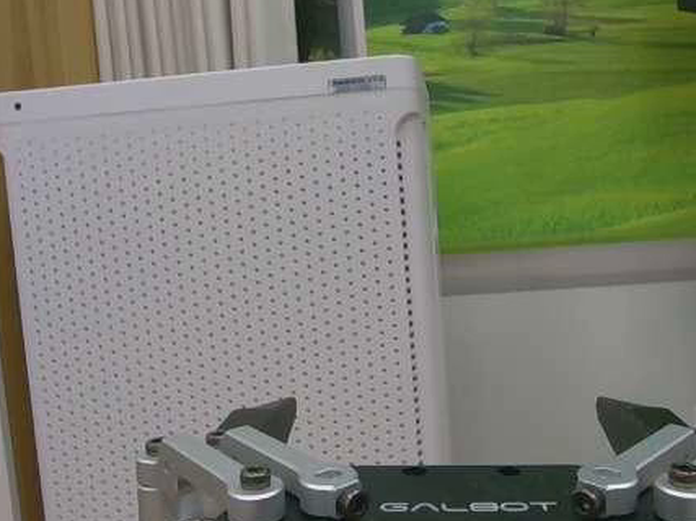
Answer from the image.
1. the camera and the white appliance at <215, 336> less than 30 cm apart? Write 1 for yes and 0 for no.
0
2. the camera and the spot at <364, 20> less than 83 cm apart? Write 1 for yes and 0 for no.
0
3. the camera and the spot at <509, 35> less than 300 cm apart? Write 1 for yes and 0 for no.
1
